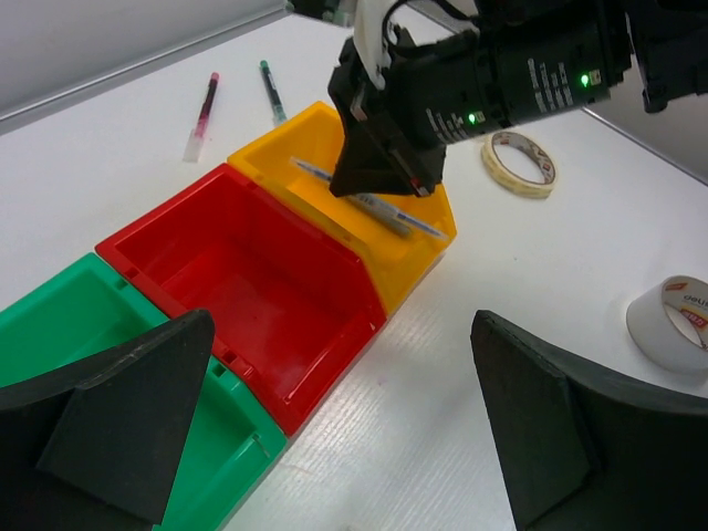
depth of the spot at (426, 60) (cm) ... 23.6
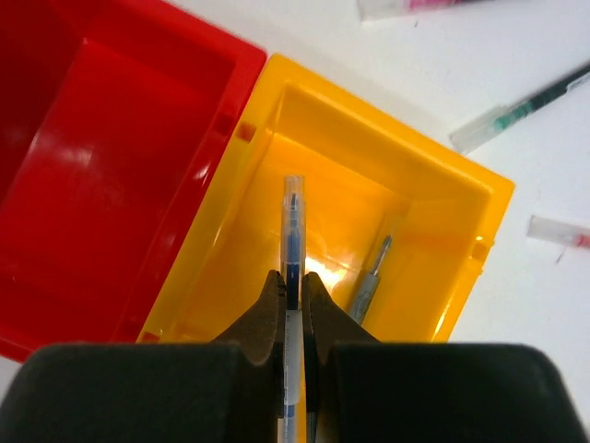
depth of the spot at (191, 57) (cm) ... 16.5
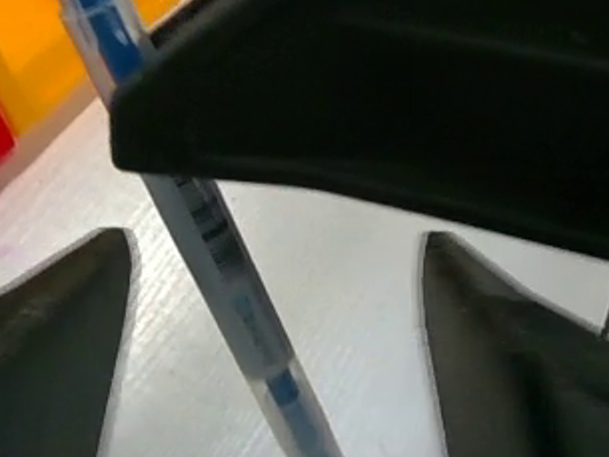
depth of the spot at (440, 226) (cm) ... 41.2
